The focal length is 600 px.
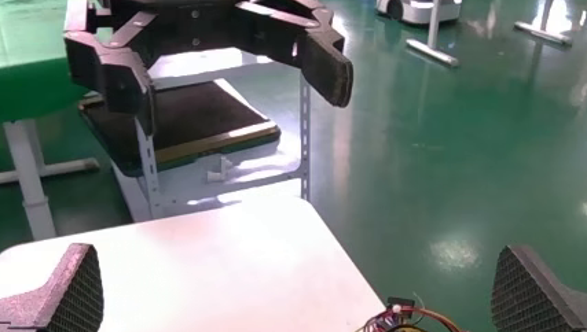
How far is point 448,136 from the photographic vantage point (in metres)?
3.213

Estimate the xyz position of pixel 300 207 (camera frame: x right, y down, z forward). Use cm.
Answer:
(1.2, 8.3, 117.9)

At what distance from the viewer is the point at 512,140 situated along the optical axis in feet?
10.395

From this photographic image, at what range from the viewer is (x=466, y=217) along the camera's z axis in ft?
8.259

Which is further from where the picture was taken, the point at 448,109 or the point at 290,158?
the point at 448,109

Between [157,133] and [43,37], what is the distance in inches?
23.03

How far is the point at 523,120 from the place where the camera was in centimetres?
340.6

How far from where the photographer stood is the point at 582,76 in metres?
4.019

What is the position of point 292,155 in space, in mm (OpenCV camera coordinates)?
(-7, -32, 2048)

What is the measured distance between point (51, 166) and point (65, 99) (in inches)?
57.05

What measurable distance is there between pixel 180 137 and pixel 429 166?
1.371 meters

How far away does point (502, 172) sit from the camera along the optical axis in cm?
286.6

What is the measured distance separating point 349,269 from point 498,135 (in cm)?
245.2

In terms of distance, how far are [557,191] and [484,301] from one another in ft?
3.028

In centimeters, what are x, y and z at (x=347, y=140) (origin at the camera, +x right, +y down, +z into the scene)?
(27.3, -12.7, 316.0)

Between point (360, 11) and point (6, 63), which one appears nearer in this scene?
point (6, 63)

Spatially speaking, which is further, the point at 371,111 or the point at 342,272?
the point at 371,111

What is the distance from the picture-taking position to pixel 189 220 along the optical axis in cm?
114.5

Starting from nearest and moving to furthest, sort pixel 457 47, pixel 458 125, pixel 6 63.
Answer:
pixel 6 63, pixel 458 125, pixel 457 47

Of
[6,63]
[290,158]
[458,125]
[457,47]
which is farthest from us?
[457,47]

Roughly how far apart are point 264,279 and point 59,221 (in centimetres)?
170.8

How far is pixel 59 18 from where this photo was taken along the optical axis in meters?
1.692

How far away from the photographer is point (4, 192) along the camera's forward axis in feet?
8.723
